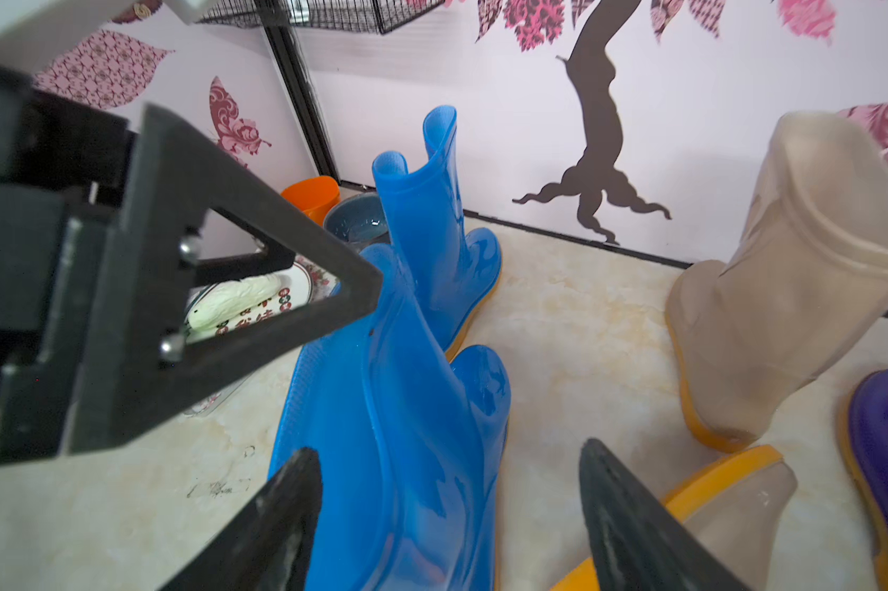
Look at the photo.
(1) Determine if the beige boot @ 767,316 is positioned left of the end effector.
Solution: Nope
(2) How much do the fingers need to go left or right to get in line with the blue rain boot @ 453,264? Give it in m. Leave out the unit. Use signs: + is right.
Solution: 0.002
(3) Tell me whether the jaws would still fall short of the beige boot @ 767,316 once pushed 0.2m along their axis.
Solution: Nope
(4) How far must the jaws travel forward to reach the level of the blue rain boot @ 453,264? Give it in m. Leave out the unit.
Solution: 0.289
